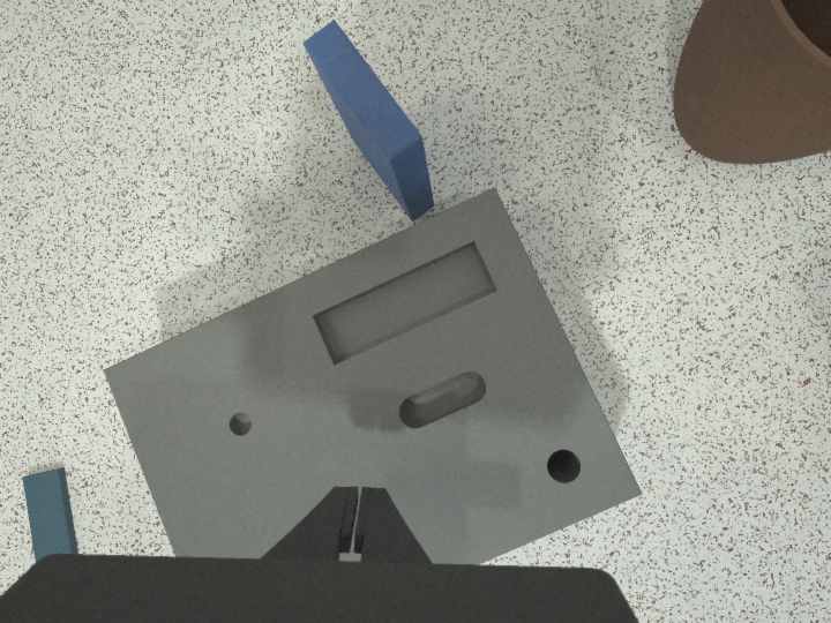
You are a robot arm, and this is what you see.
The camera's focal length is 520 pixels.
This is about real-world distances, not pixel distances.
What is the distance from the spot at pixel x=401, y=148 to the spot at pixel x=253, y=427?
10.2 centimeters

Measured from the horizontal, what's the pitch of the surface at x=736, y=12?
89 degrees

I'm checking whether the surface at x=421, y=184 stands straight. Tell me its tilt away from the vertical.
0 degrees

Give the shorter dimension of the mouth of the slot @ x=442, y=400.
1.0 centimeters

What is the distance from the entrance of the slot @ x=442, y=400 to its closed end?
0.9 centimeters

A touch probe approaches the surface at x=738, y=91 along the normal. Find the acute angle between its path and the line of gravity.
86 degrees

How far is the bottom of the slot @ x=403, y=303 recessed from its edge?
0.8 centimeters

